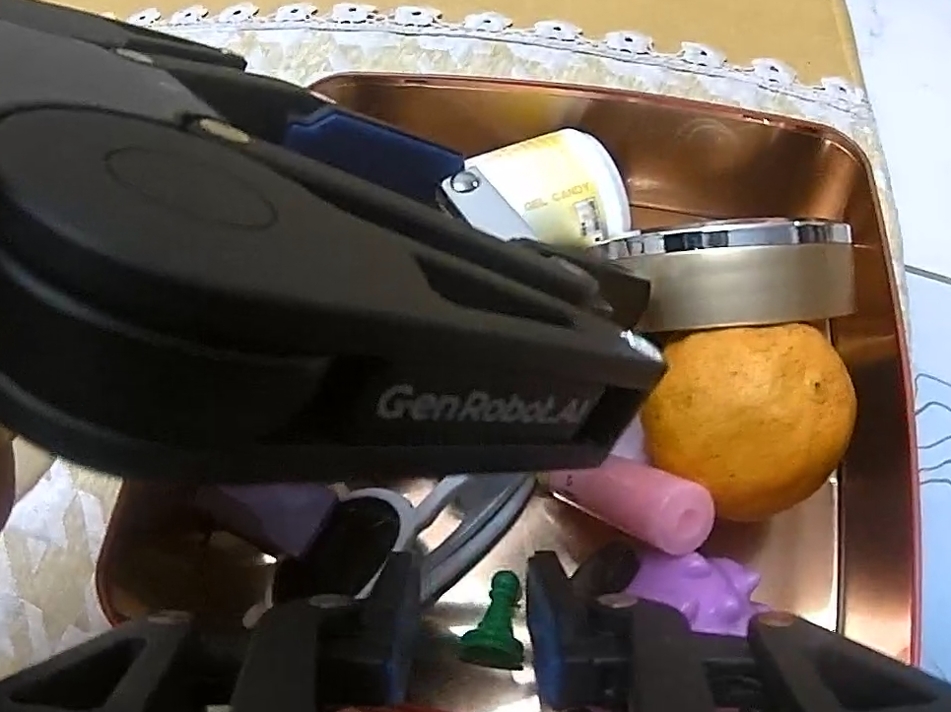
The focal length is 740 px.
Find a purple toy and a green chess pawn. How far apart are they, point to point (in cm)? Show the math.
Purple toy: at (699, 591), depth ≈ 14.5 cm
Green chess pawn: at (497, 620), depth ≈ 18.2 cm
Difference across the image ≈ 4.4 cm
Depth difference = 18.2 - 14.5 = 3.7 cm
Straight-line distance = √(difference across the image² + depth difference²) = √(4.4² + 3.7²) = 5.7 cm
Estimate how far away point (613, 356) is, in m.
0.092
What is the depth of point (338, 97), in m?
0.218
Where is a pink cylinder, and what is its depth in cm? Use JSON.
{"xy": [649, 512], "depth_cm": 15.3}
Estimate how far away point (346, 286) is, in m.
0.066
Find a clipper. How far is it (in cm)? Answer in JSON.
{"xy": [482, 202], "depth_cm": 17.5}
